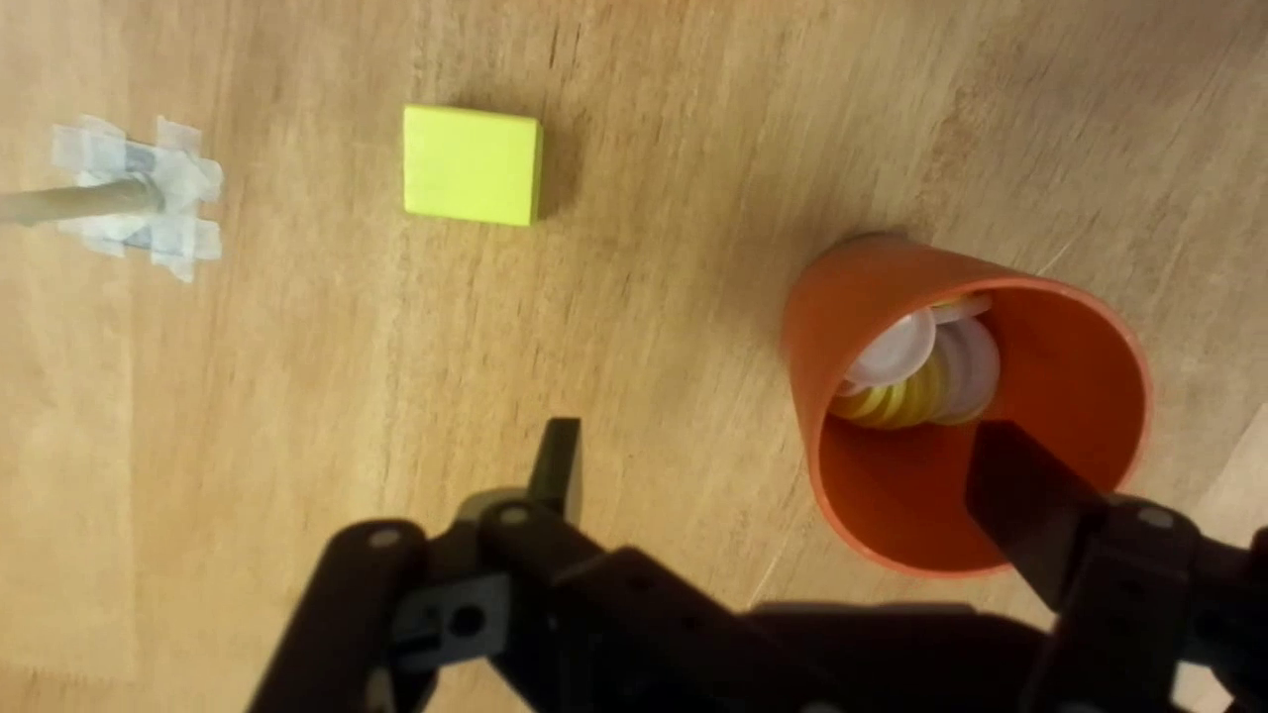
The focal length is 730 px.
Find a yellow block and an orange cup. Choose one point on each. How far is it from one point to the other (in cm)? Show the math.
Yellow block: pixel (472, 166), depth: about 19.2 cm
Orange cup: pixel (832, 297), depth: about 19.1 cm
Gap across the image: about 10.1 cm
Depth gap = 19.2 - 19.1 = 0.1 cm
Distance = sqrt(gap across the image^2 + depth gap^2) = sqrt(10.1^2 + 0.1^2) = 10.1 cm
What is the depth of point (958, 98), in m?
0.215
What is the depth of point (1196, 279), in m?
0.239
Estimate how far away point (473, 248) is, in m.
0.229
